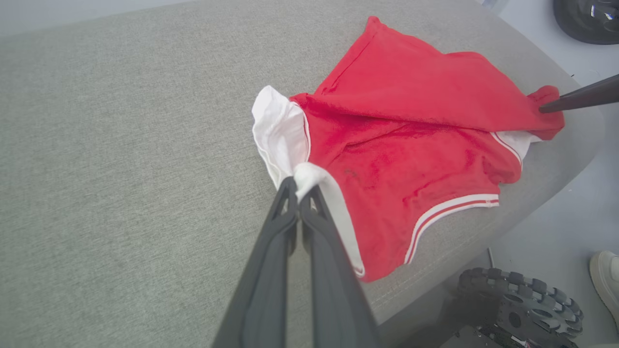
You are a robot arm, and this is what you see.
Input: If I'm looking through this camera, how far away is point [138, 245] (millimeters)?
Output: 187 mm
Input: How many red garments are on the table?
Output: There is one red garment on the table.
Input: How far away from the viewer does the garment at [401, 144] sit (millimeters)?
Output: 263 mm
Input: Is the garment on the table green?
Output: No, the garment is red with white parts.
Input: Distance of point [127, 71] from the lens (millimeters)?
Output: 266 mm
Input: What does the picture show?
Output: A gripper holds the white edge of a red and white garment lying on a grey table, with another dark tool touching it at the right.
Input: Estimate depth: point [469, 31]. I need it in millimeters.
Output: 426 mm
